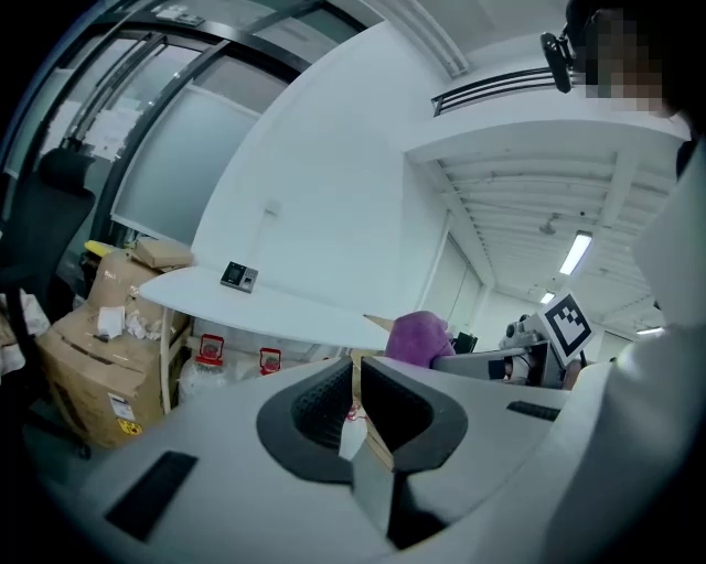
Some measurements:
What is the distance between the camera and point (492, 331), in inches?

Around 162 in.

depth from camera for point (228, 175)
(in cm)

About 76 cm.

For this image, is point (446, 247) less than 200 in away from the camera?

Yes.

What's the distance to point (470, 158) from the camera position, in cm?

Roughly 138 cm from the viewpoint.

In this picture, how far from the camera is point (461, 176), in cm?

The camera is 170 cm from point (461, 176).

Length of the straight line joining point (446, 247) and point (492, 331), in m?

I'd say 3.68 m.

